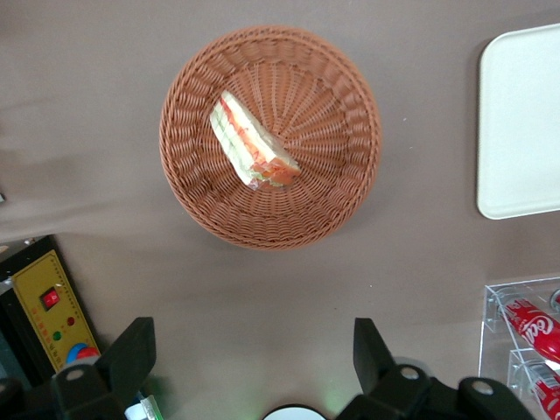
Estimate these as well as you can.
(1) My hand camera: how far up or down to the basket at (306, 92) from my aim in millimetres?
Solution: up by 167 millimeters
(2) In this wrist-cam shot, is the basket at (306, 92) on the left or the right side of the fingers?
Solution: right
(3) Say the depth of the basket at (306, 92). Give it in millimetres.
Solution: approximately 464 millimeters
